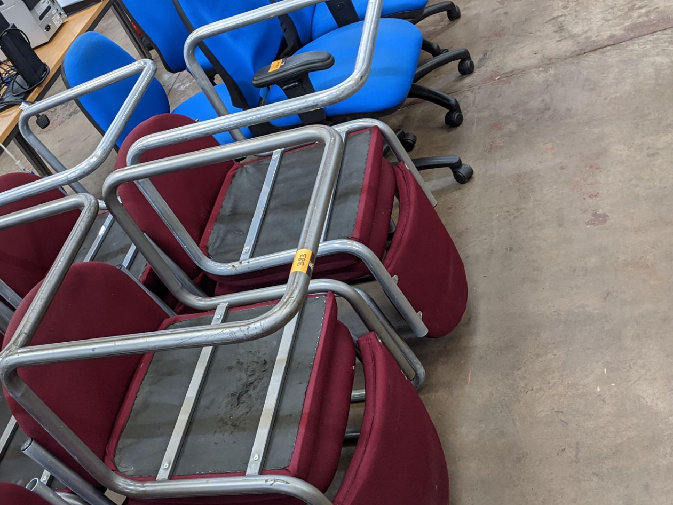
Query: How far is the chair seat cushion at x=239, y=411 from the burgundy upholstered chair at x=353, y=219?
Result: Approx. 1.6 feet.
Query: closer to camera: the chair seat cushion at x=239, y=411 or the burgundy upholstered chair at x=353, y=219?
Result: The chair seat cushion.
Query: Please report the distance between the lens and the chair backrest at x=92, y=378.
Result: Approx. 4.4 feet.
